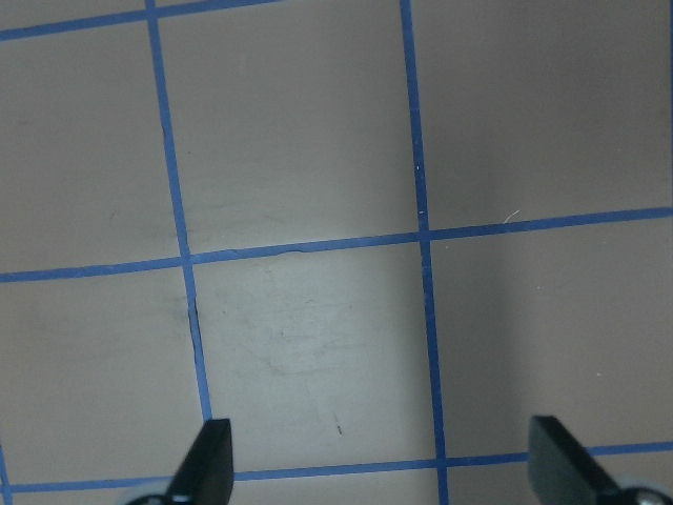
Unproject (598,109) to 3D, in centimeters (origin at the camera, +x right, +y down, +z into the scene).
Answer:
(24.2, -13.3, 45.5)

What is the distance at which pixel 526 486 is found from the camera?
1.663 ft

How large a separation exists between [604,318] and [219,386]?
1.300 ft

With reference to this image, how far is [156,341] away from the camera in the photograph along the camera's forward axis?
508mm

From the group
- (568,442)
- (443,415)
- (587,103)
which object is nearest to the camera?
(568,442)

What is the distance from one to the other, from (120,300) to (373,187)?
286 millimetres

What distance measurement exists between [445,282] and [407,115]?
0.167 metres

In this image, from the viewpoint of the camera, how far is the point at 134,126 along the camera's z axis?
48.1 cm

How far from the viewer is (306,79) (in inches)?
18.35

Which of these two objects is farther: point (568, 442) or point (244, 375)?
point (244, 375)

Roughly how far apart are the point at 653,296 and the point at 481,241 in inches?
6.96

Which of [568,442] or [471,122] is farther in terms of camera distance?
[471,122]

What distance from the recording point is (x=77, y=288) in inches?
19.90

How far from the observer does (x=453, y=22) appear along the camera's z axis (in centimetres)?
45.2

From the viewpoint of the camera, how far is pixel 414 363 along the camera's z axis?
49.6cm

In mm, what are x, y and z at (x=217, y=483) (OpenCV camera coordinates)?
(-33, 61, 128)

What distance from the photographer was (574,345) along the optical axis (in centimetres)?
48.5

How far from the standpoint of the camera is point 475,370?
0.494 meters

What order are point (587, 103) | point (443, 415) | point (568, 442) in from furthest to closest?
point (443, 415) > point (587, 103) > point (568, 442)

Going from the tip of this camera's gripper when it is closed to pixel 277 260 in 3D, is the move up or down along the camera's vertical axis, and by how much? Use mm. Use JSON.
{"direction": "up", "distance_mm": 50}

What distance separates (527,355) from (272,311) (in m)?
0.261

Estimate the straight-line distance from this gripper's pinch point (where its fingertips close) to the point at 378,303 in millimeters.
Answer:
331

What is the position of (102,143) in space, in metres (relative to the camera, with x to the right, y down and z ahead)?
(-0.238, -0.108, 0.484)

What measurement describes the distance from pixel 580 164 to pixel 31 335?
58.6cm

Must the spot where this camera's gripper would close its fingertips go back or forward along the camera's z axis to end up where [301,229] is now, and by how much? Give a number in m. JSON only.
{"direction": "forward", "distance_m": 0.325}

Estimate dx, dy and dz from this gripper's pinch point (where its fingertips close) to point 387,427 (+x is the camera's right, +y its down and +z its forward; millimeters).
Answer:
(36, 125, 346)
